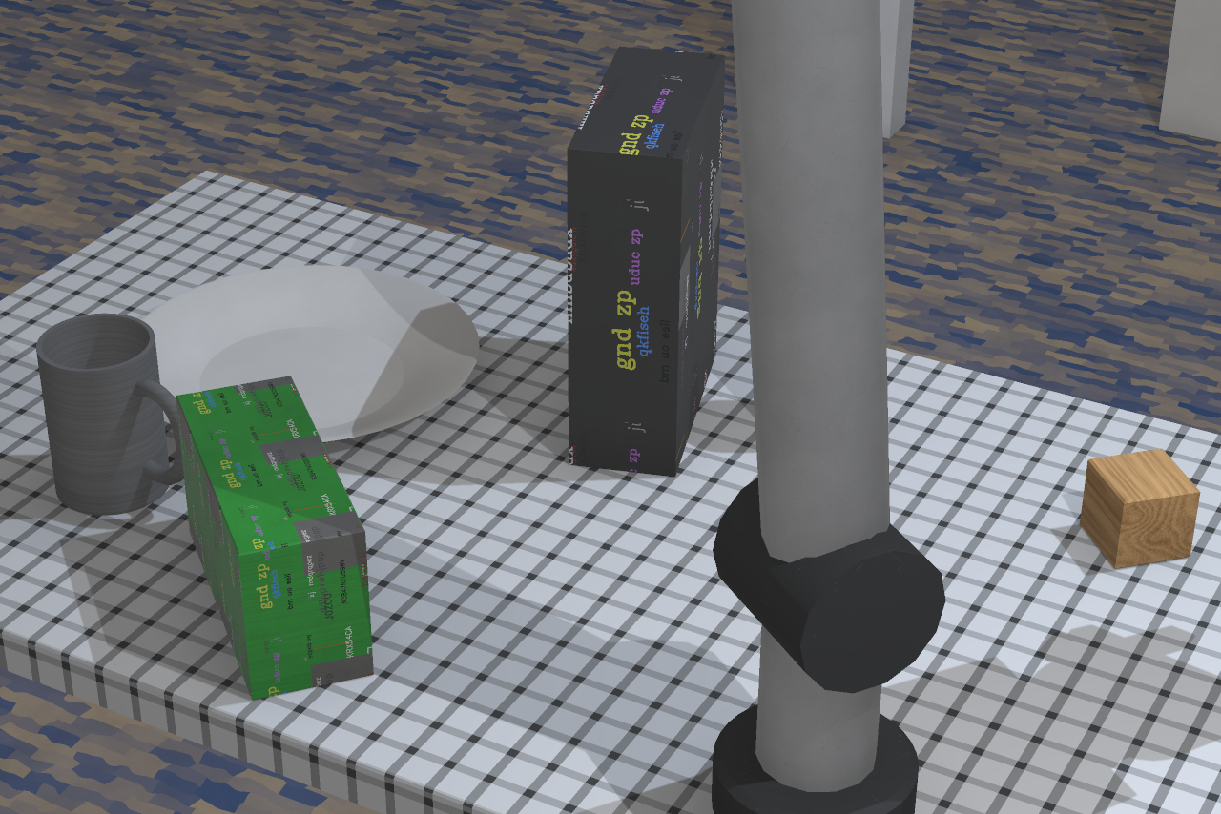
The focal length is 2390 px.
> Can I get the width of the block at (1139, 508)? (Unit: cm) Answer in a sentence.
The real width of the block at (1139, 508) is roughly 7 centimetres.
> Compute the real length of the mug. (Unit: cm) Answer in a sentence.
The actual length of the mug is close to 12 centimetres.
> Please identify which of the plate and the box at (643, 258) is nearest the camera. Answer in a sentence.
Measured from the camera, the closer of the plate and the box at (643, 258) is the box.
